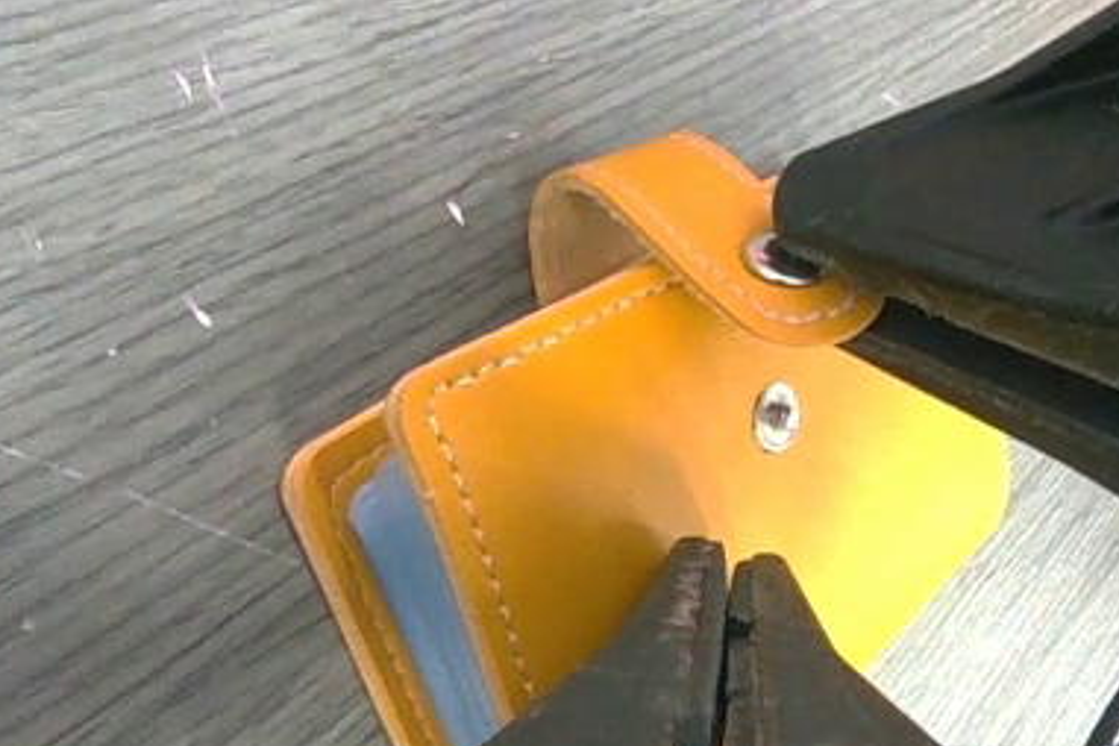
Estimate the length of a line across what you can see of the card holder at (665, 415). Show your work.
Physical size ≈ 6.8 cm
Opposite edges: (385, 720), (853, 288)
Size in pixels = √((853 − 385)² + (720 − 288)²) = 637 px
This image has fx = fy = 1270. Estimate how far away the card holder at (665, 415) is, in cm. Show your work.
Distance = focal length × physical size ÷ size in pixels = 1270 × 6.8 ÷ 637 = 13.6 cm
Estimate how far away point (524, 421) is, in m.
0.129
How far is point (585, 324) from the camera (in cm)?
13.5
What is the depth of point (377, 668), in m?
0.130
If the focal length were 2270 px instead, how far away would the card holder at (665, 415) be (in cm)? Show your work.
Distance = focal length × physical size ÷ size in pixels = 2270 × 6.8 ÷ 637 = 24.2 cm
